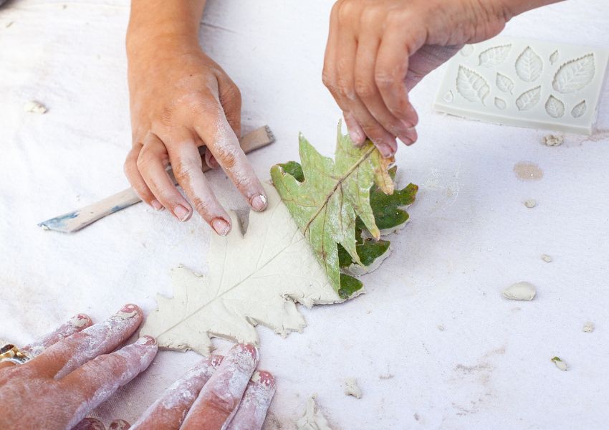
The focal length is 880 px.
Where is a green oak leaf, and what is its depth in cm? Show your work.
Pixel: (334, 200)
Edges: (338, 124), (341, 296)
Size in pixels = sqrt((341 - 338)**2 + (296 - 124)**2) = 172 px
Real size ~ 11.0 cm
Depth = focal length * real size / size in pixels = 880 * 11.0 / 172 = 56.3 cm
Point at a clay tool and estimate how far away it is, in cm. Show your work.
Pixel: (132, 198)
Edges: (44, 228), (272, 134)
Size in pixels = sqrt((272 - 44)**2 + (228 - 134)**2) = 247 px
Real size ~ 18.0 cm
Depth = focal length * real size / size in pixels = 880 * 18.0 / 247 = 64.1 cm
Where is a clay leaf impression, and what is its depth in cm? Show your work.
Pixel: (243, 286)
Edges: (142, 335), (308, 246)
Size in pixels = sqrt((308 - 142)**2 + (335 - 246)**2) = 188 px
Real size ~ 12.4 cm
Depth = focal length * real size / size in pixels = 880 * 12.4 / 188 = 58.0 cm
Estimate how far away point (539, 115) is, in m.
0.632
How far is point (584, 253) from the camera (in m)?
0.581
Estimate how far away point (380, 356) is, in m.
0.559
